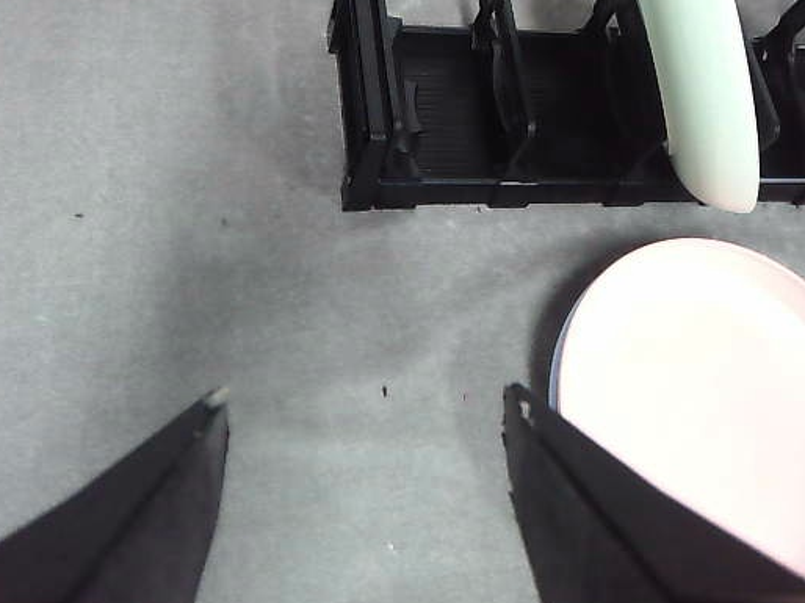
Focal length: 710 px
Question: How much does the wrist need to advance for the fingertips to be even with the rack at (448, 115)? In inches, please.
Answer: ~12.7in.

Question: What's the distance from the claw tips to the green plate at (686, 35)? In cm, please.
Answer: ~24.2cm.

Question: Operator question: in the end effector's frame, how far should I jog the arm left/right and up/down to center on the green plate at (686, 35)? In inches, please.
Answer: 5.1in to the right, then 1.8in up.

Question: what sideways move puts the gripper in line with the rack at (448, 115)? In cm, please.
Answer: 4.8cm to the right.

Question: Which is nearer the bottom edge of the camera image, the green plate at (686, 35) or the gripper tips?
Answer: The gripper tips.

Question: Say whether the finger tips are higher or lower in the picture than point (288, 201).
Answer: Lower.

